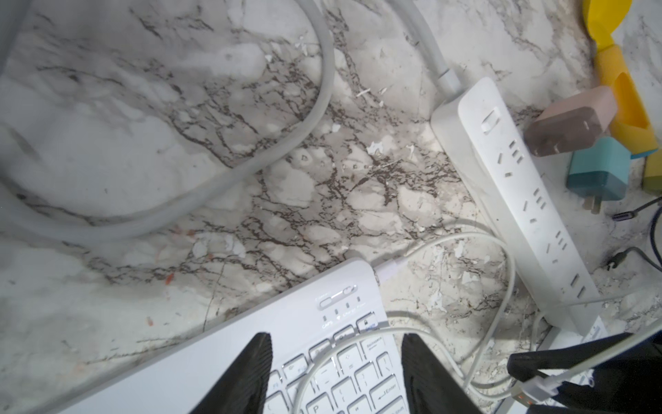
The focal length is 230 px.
The forward distance from the fingertips along the gripper's axis to the teal charger @ (598,172) is 5.3 inches.
Relative to the camera, the pink-brown charger @ (569,126) sits at a depth of 6.9 inches.
The sideways and vertical offset from the gripper's axis to the teal charger @ (598,172) is 9.2 inches right and 0.9 inches up.
The off-center distance of the pink-brown charger @ (569,126) from the gripper centerline is 7.0 inches right.
Measured from the fingertips, the white power strip is 6.4 inches away.
